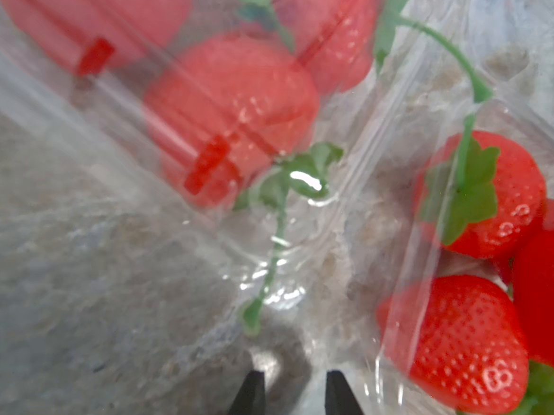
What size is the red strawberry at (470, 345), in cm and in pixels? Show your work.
Real size ≈ 3.9 cm
Opposite edges: (395, 364), (523, 333)
Size in the image = √((523 - 395)² + (364 - 333)²) = 132 px
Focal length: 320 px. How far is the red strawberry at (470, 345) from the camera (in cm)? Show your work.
Distance from the camera = focal length · real size / size in the image = 320 · 3.9 / 132 = 9.5 cm
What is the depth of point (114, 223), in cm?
8.6
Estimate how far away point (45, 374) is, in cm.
7.9
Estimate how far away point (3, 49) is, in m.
0.08
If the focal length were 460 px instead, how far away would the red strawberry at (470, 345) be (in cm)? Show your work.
Distance from the camera = focal length · real size / size in the image = 460 · 3.9 / 132 = 13.6 cm
